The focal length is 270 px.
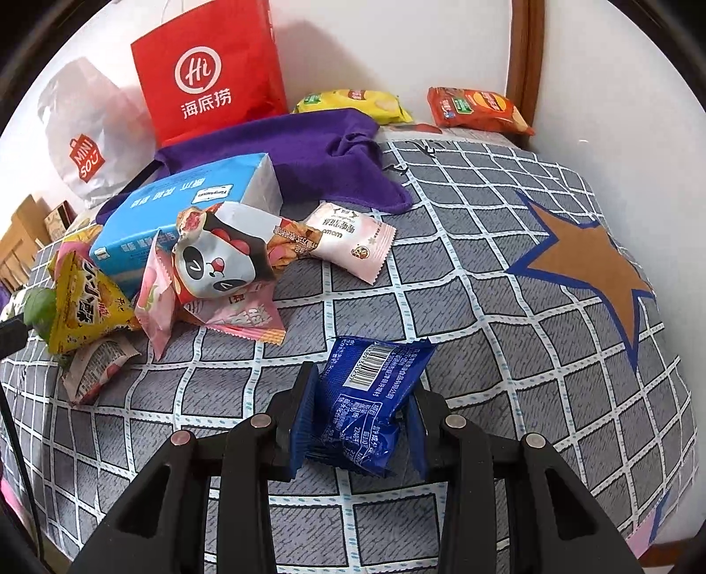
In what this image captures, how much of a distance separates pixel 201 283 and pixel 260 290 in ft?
0.111

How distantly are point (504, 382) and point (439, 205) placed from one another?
0.151 metres

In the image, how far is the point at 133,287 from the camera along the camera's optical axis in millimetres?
173

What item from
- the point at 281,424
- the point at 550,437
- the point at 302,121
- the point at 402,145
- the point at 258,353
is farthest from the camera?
the point at 302,121

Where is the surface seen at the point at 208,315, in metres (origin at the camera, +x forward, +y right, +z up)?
(0.128, -0.079, -0.008)

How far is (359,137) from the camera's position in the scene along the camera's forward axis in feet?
0.740

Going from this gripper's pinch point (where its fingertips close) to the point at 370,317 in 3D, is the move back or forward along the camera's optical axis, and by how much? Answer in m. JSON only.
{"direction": "forward", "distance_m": 0.023}

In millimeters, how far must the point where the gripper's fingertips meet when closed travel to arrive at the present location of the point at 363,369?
24

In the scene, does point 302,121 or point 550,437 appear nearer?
point 550,437

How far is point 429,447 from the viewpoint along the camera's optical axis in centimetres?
7.0

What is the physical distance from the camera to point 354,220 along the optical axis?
177mm

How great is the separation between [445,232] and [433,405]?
139 millimetres

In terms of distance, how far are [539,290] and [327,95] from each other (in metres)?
0.419

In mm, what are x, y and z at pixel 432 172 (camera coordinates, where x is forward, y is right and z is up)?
(246, 74, 129)

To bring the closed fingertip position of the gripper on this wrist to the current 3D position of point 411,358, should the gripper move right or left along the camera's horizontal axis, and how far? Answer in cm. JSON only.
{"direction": "right", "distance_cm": 2.0}

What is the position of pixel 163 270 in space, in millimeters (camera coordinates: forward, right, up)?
(117, -104, 16)

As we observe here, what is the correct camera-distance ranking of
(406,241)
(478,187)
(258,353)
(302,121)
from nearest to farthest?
1. (258,353)
2. (406,241)
3. (478,187)
4. (302,121)

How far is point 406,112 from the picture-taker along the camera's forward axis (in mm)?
351

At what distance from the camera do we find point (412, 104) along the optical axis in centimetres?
43.3

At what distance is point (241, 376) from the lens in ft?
0.430

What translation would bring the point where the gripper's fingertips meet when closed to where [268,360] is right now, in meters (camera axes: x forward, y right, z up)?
(0.010, -0.050, 0.004)

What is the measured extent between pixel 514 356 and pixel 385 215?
14.2 centimetres

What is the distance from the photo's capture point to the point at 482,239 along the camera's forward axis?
0.609ft

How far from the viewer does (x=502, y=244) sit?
0.181m

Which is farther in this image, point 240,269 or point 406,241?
point 406,241

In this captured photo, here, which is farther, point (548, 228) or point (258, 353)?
point (548, 228)

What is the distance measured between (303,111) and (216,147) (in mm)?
147
